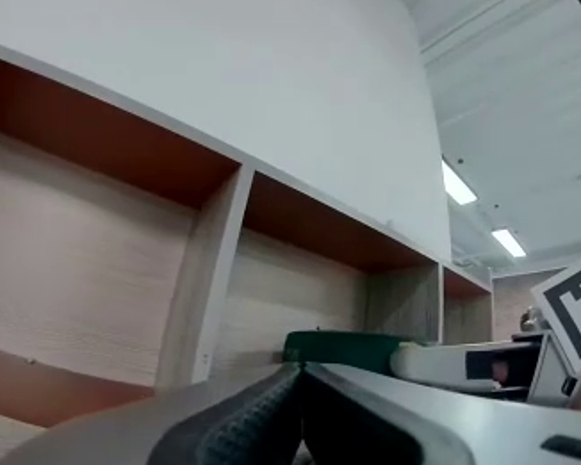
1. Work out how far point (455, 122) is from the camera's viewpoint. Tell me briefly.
The depth is 1974 mm.
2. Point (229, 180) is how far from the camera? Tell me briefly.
Roughly 225 mm from the viewpoint.
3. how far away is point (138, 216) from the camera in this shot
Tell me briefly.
That's 270 mm.
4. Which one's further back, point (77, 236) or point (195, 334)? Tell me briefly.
Point (77, 236) sits farther back.
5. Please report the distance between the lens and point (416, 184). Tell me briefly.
It's roughly 649 mm from the lens.
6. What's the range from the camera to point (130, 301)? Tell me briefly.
That's 248 mm.
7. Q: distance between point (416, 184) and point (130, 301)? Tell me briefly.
Looks like 658 mm.
